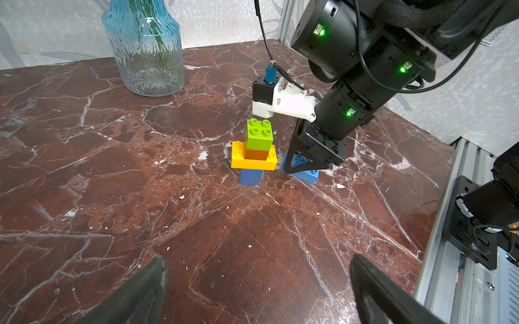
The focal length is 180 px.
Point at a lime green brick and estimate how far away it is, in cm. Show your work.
Position in the image: (258, 137)
Edges: (246, 133), (272, 135)
Size in pixels = sqrt((272 - 246)**2 + (135 - 133)**2) = 26 px
Real size ~ 3.3 cm
Depth = focal length * real size / size in pixels = 180 * 3.3 / 26 = 22.8 cm
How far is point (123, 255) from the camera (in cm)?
20.3
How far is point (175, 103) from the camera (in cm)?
38.1
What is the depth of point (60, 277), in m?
0.181
